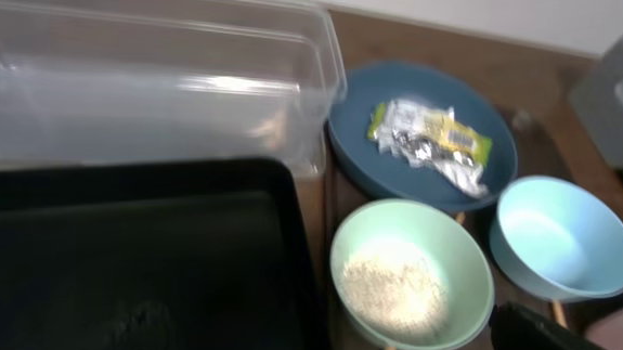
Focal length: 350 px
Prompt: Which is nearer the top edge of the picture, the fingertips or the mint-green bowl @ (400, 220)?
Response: the mint-green bowl @ (400, 220)

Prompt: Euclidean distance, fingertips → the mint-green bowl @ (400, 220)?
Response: approx. 21.2 cm

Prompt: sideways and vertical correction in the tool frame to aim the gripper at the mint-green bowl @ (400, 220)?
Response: right 6.0 cm / down 7.8 cm

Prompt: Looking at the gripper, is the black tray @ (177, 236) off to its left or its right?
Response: left

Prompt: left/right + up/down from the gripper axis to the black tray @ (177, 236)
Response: left 12.3 cm / down 8.2 cm

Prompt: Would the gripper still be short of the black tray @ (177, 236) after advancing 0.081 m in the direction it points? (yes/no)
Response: yes

